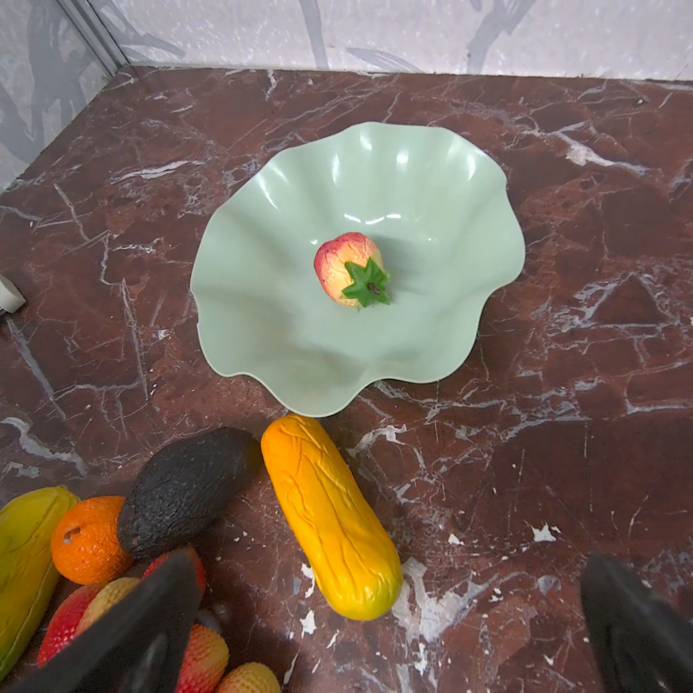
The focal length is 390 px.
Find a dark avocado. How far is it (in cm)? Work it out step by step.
Location: (193, 474)
Edge pixels: (152, 456), (215, 519)
Size in pixels = √((215 − 152)² + (519 − 456)²) = 89 px
Actual size ≈ 5.2 cm
Depth = focal length × actual size ÷ size in pixels = 390 × 5.2 ÷ 89 = 22.8 cm
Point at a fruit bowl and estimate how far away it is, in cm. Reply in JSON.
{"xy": [401, 183], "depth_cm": 31.7}
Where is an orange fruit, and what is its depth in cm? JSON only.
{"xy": [89, 556], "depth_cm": 23.5}
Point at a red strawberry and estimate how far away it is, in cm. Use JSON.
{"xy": [66, 619], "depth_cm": 20.0}
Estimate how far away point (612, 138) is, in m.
0.34
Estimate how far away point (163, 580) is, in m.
0.08
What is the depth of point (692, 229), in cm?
28.7
